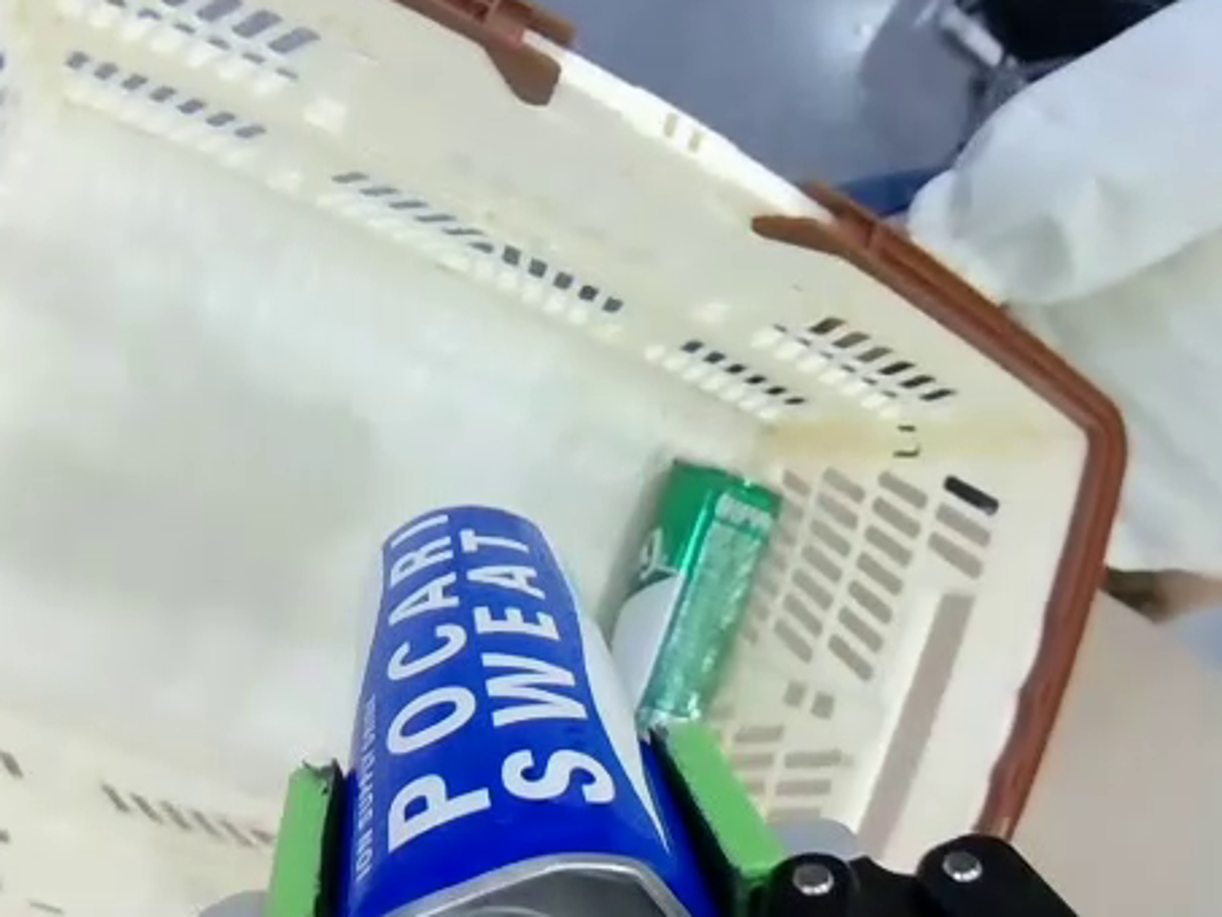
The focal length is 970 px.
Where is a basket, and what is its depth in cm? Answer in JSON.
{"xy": [171, 235], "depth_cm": 36.0}
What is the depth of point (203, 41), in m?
0.257
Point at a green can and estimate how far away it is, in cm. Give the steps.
Position in the image: (716, 519)
Edges: (631, 579), (741, 617)
Apparent span = sqrt((741 - 631)^2 + (617 - 579)^2) = 116 px
Real span: about 5.1 cm
Depth = focal length * real span / apparent span = 970 * 5.1 / 116 = 42.6 cm
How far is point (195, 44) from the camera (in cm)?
26.2
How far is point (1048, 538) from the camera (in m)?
0.291
